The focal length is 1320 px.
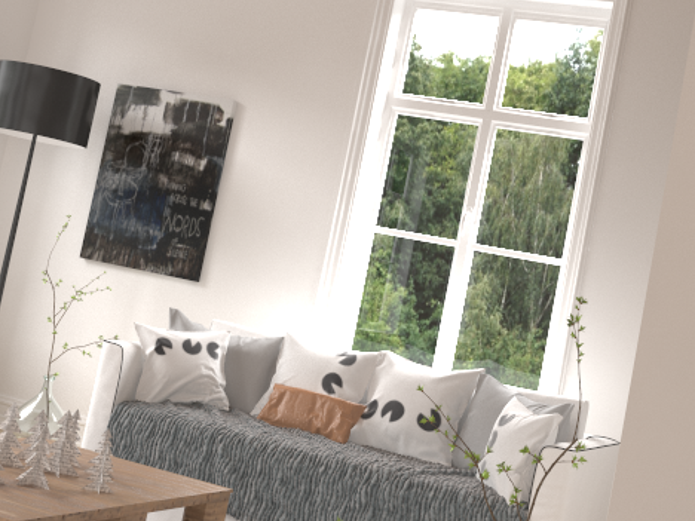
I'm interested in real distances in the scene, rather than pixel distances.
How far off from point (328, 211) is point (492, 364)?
104 centimetres

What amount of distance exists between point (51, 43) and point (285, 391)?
8.76 feet

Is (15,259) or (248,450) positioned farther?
(15,259)

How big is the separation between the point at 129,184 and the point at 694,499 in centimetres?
474

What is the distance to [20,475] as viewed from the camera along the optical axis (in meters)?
3.90

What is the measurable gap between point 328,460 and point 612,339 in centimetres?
150

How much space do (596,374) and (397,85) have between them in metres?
1.71

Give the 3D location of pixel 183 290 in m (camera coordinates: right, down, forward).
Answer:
(-0.80, 0.14, 6.50)

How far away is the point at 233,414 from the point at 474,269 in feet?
4.72

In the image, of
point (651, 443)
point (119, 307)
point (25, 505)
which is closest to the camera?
point (651, 443)

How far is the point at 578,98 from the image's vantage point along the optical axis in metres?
6.04

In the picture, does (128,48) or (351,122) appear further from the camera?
(128,48)

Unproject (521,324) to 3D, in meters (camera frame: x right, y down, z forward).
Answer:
(0.80, 0.29, 6.05)

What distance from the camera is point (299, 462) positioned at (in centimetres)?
491

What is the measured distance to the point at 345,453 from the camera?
16.3 feet

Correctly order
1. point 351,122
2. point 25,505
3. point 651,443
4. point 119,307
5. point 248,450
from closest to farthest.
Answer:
1. point 651,443
2. point 25,505
3. point 248,450
4. point 351,122
5. point 119,307

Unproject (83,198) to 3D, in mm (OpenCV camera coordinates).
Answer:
(-1350, -322, 6769)

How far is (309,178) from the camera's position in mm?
6297

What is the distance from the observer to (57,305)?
266 inches

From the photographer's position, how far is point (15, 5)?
683cm

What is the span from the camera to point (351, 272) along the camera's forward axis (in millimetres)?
6352

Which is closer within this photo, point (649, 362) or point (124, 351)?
point (649, 362)

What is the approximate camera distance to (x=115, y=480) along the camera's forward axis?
4200mm
